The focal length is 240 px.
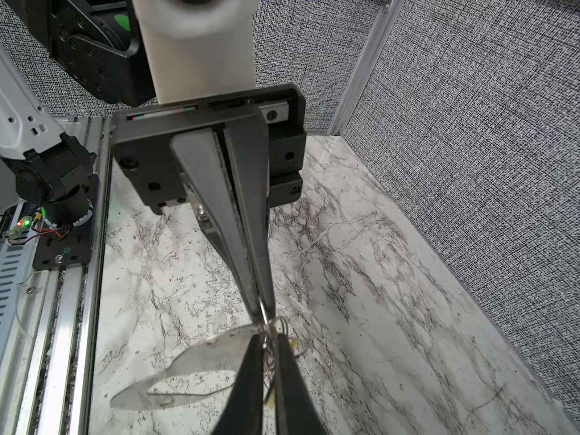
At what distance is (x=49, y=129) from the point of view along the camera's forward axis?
294 millimetres

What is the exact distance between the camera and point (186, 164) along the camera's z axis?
10.2cm

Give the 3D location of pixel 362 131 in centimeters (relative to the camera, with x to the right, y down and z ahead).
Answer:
(24.2, -27.6, 84.4)

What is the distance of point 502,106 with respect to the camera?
52.8 cm

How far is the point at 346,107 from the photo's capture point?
871 millimetres

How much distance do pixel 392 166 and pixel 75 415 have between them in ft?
2.708

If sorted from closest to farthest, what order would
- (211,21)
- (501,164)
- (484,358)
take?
(211,21)
(484,358)
(501,164)

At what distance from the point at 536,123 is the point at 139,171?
66.6cm

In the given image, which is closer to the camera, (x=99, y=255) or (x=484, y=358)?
(x=99, y=255)

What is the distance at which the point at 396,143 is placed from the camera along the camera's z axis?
74.3cm

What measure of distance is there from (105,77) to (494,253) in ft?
2.382

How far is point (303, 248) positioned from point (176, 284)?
25.4cm

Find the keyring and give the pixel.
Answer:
(204, 350)

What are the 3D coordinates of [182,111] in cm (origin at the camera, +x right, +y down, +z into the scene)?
(-5.4, -4.9, 11.5)

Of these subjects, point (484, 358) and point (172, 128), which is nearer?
point (172, 128)

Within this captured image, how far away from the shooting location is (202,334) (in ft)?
1.195

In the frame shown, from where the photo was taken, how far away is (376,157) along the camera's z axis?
2.646 ft

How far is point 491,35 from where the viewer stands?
52.3 centimetres
